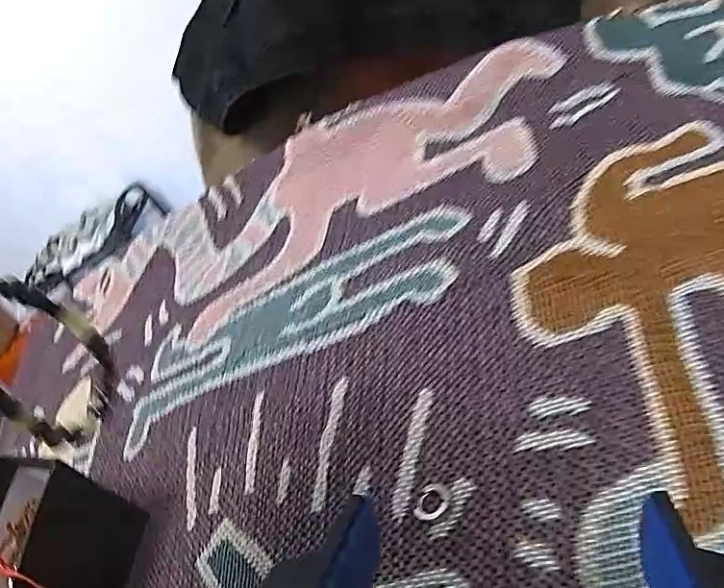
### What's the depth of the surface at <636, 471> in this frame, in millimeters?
Roughly 161 mm.

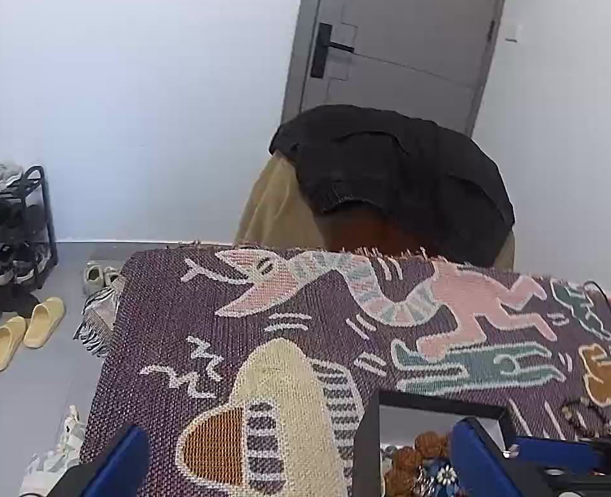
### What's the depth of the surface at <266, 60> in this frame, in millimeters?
Roughly 1484 mm.

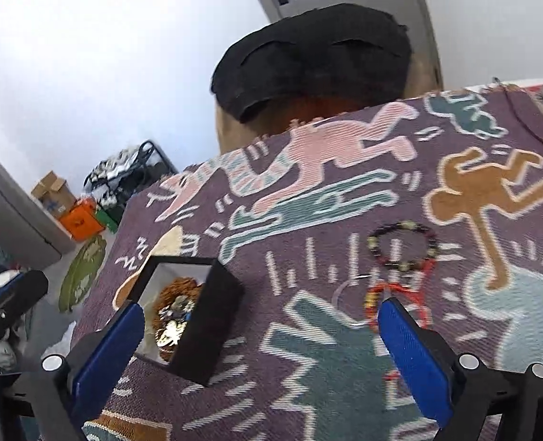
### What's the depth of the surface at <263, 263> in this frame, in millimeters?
Roughly 334 mm.

